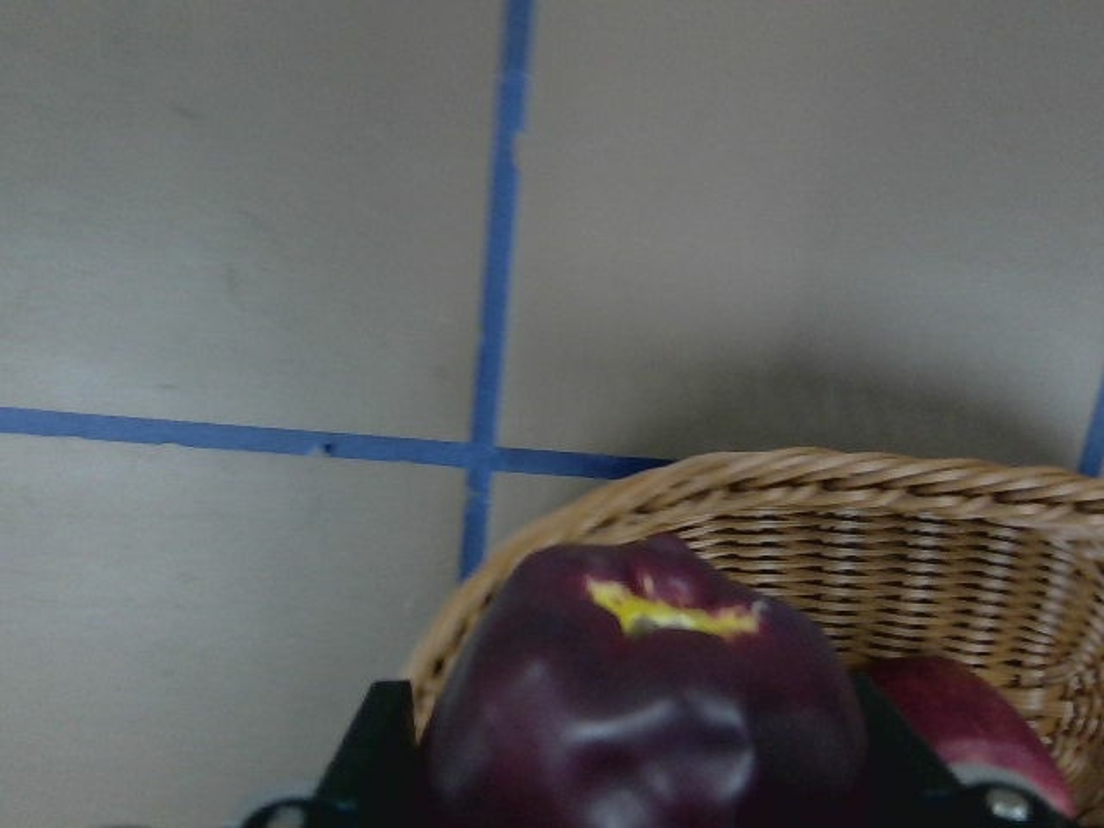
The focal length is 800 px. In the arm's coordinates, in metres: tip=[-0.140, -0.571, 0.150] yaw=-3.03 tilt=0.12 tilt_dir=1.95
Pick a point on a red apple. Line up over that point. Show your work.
Red apple: pixel (956, 711)
Where the gripper would land: (614, 702)
Gap right in the image: about 0.131 m
Gap up in the image: about -0.076 m
Image right, in the arm's axes = (cos(yaw), sin(yaw)) = (cos(-3.03), sin(-3.03)) = (-0.994, -0.111)
Image up, in the arm's axes = (-sin(yaw), cos(yaw)) = (0.111, -0.994)
Move = gap right * image right + gap up * image up = 0.131 * (-0.994, -0.111) + (-0.076) * (0.111, -0.994) = (-0.139, 0.061) m
Target = tip + move = (-0.140, -0.571) + (-0.139, 0.061) = (-0.279, -0.510) m
Length of the move = sqrt((-0.139)^2 + 0.061^2) = 0.152 m
Lined up before moving (within 0.02 m)? 0.152 >= 0.02, so no
